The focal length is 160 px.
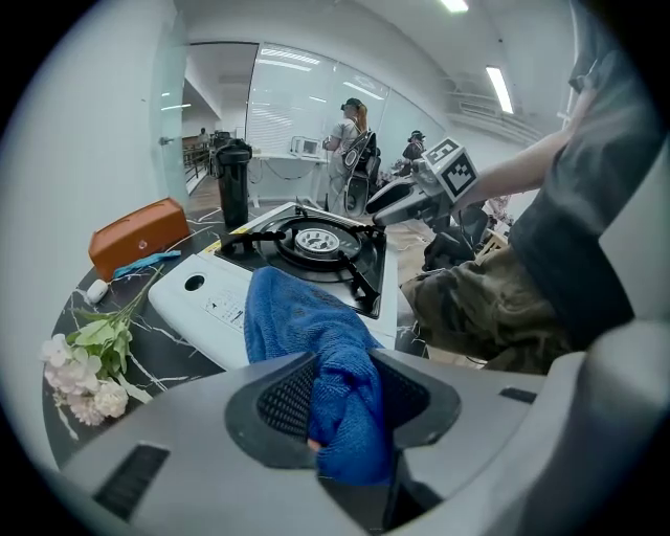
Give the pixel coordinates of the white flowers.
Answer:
[84, 366]

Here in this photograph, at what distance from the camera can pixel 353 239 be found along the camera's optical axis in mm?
262

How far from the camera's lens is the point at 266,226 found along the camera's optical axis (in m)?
0.244

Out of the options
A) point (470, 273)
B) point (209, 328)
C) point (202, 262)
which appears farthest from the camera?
point (470, 273)

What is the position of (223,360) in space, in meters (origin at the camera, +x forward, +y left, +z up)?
(0.092, 0.085, -0.067)

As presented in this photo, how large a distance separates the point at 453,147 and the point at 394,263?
0.203m

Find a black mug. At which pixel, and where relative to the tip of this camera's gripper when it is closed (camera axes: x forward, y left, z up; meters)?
(232, 178), offset (0.192, 0.256, 0.268)

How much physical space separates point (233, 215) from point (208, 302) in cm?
32.9

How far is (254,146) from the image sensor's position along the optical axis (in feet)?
5.676

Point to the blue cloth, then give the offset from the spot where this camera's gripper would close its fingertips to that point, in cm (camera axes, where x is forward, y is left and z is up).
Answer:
(337, 403), offset (-2.5, 0.9, -3.4)

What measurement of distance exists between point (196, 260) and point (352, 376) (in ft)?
0.692

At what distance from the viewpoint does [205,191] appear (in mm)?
2364

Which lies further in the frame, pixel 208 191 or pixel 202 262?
pixel 208 191

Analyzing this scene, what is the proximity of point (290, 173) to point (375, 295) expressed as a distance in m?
2.471

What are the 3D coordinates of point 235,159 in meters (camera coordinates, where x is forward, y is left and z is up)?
(0.273, 0.230, 0.244)

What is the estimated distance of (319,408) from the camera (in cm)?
8.5

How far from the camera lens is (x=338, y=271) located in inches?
7.64

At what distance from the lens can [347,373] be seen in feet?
0.296

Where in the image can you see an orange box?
(136, 236)

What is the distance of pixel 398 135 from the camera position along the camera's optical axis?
2.420m

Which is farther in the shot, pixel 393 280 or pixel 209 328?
pixel 393 280
